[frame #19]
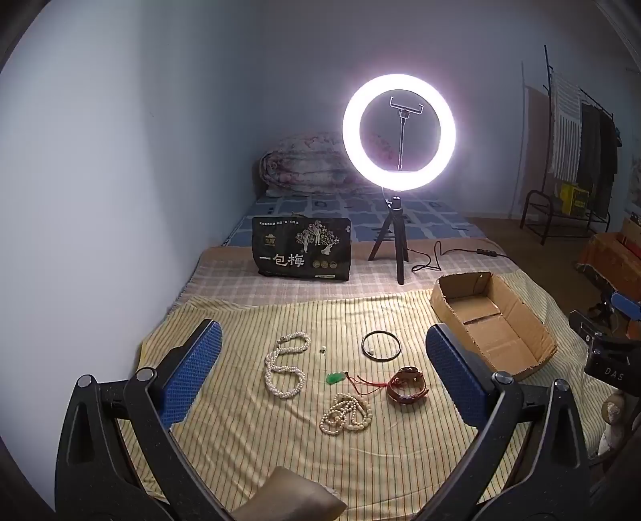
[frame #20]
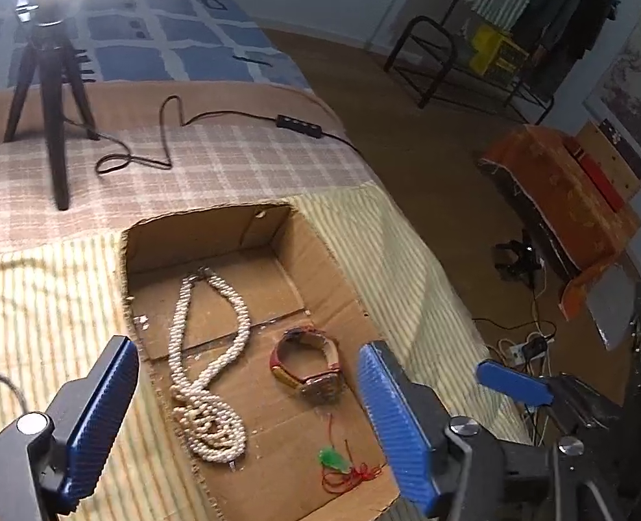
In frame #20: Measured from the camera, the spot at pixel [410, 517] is 302 millimeters away.
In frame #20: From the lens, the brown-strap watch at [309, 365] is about 346 millimeters away.
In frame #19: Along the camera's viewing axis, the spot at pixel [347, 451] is 245 millimeters out.
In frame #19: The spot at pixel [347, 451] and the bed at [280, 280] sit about 420 millimeters from each other.
